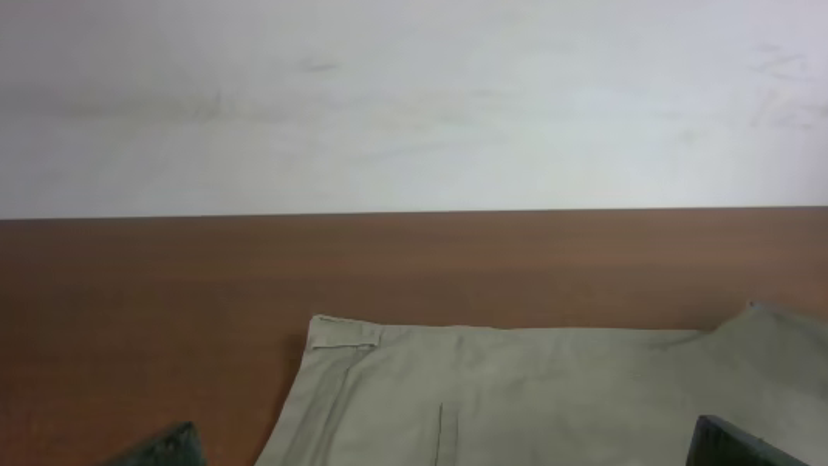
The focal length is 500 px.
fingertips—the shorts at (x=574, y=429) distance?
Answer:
27.0cm
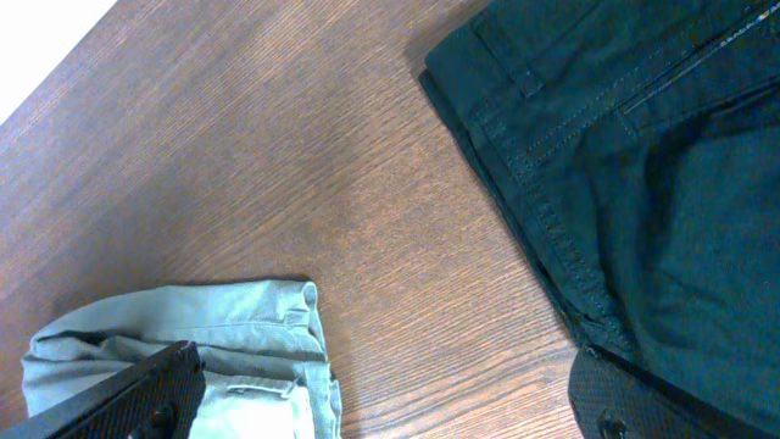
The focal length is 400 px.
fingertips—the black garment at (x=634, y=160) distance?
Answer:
18.2cm
